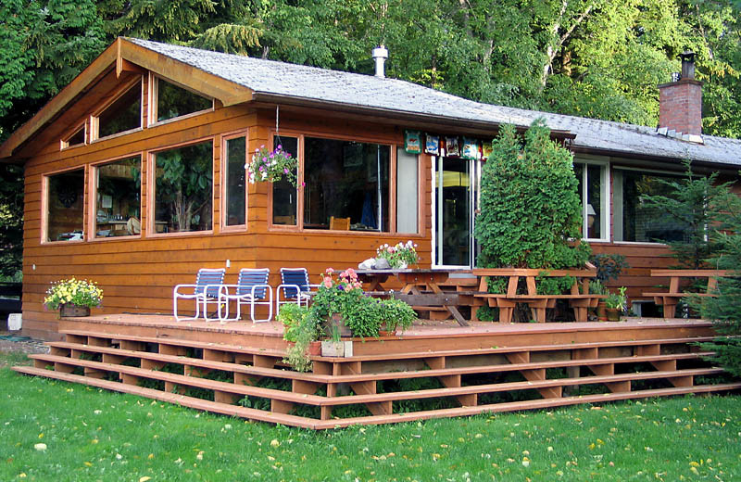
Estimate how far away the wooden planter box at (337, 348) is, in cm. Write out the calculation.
Opposite edges: (320, 349), (353, 349)
Physical span ≈ 27.0 cm
Span in pixels = 353 − 320 = 33 px
Focal length ≈ 800 px
Distance from the camera = focal length × physical span ÷ span in pixels = 800 × 27.0 ÷ 33 = 654.5 cm
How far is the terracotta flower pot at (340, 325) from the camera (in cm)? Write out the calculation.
Opposite edges: (333, 313), (350, 337)
Physical span ≈ 24.4 cm
Span in pixels = √((350 − 333)² + (337 − 313)²) = 29 px
Distance from the camera = focal length × physical span ÷ span in pixels = 800 × 24.4 ÷ 29 = 673.1 cm
